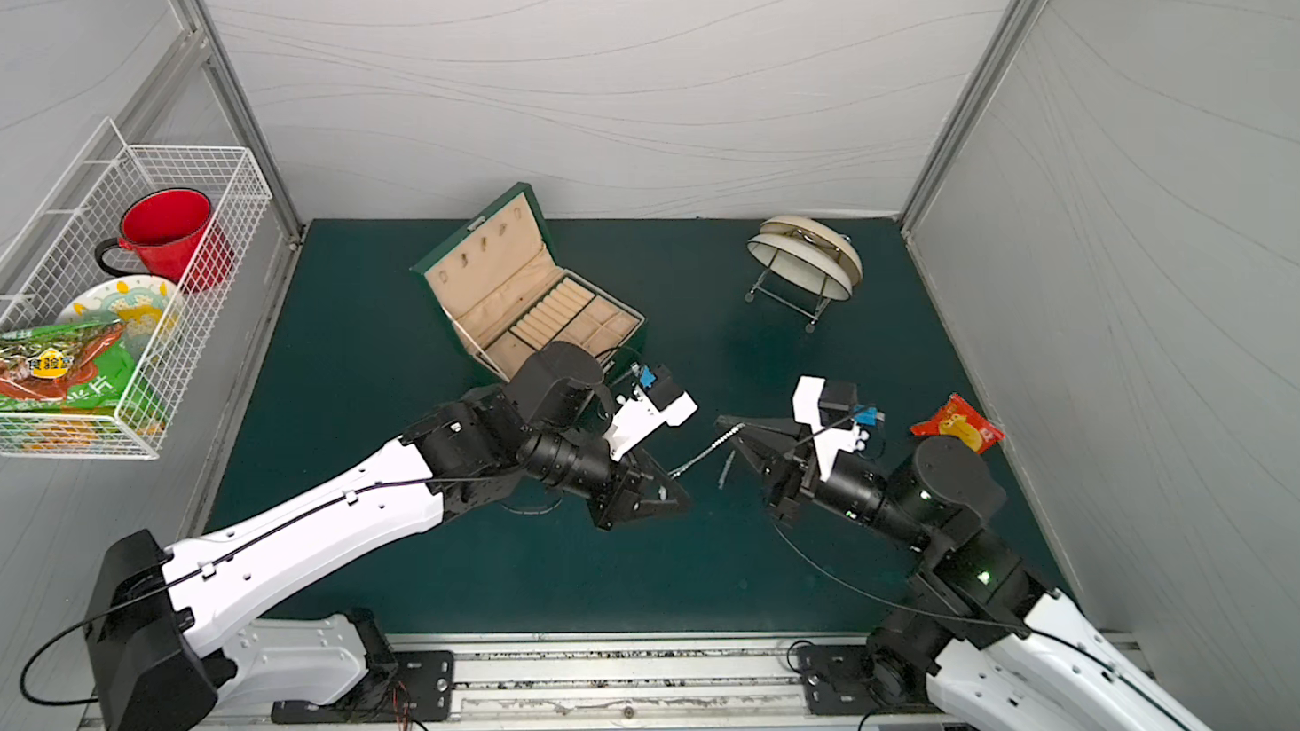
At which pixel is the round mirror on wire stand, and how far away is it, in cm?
(809, 265), 94.2 cm
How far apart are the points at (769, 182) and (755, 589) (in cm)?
70.9
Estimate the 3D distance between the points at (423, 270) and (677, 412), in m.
0.450
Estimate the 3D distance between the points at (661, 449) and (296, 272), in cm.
81.8
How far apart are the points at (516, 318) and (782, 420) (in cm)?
50.2
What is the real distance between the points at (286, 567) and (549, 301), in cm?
66.1
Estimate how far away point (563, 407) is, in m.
0.544
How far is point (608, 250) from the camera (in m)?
1.082
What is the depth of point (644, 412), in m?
0.601
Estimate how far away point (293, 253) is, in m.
1.258
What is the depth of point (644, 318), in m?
1.019
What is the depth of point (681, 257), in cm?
109.4
